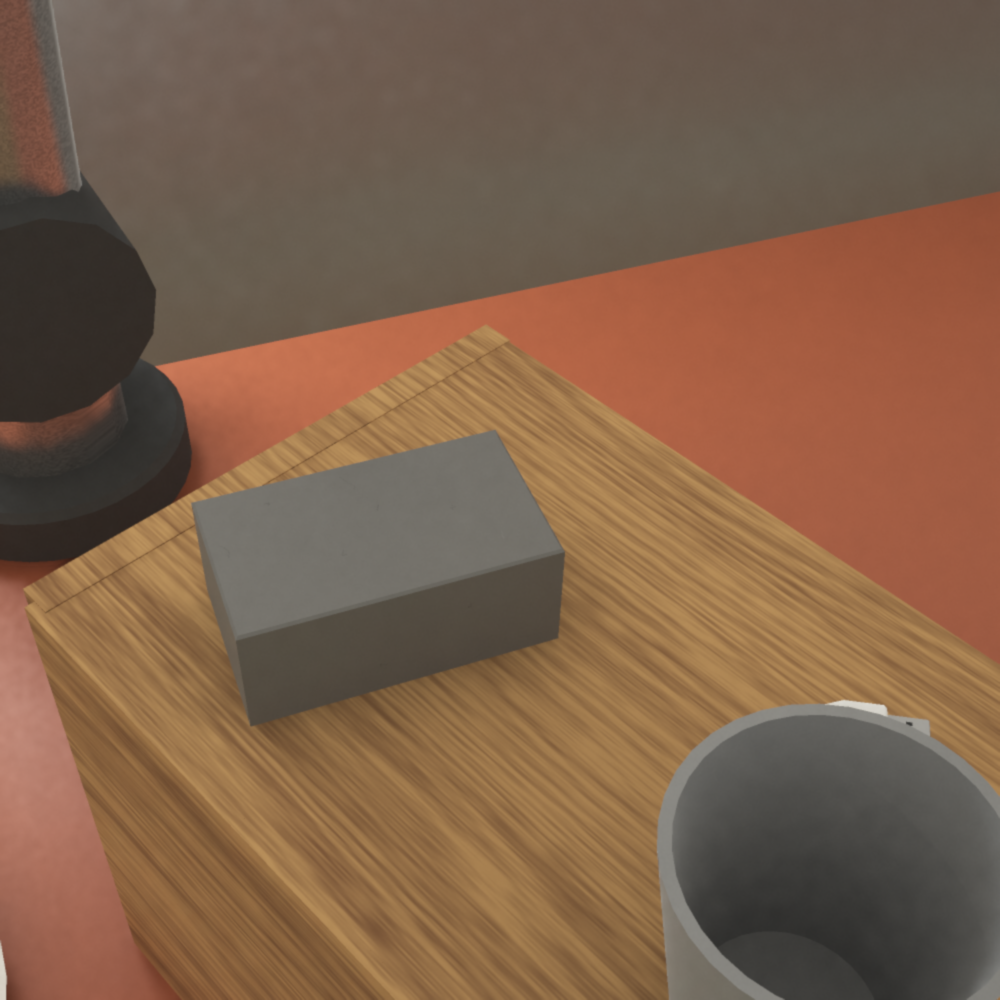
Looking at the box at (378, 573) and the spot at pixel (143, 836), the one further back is the spot at pixel (143, 836).
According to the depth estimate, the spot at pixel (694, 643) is 0.422 metres from the camera.
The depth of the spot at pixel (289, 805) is 0.378 metres.
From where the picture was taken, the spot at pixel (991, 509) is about 0.763 metres away.
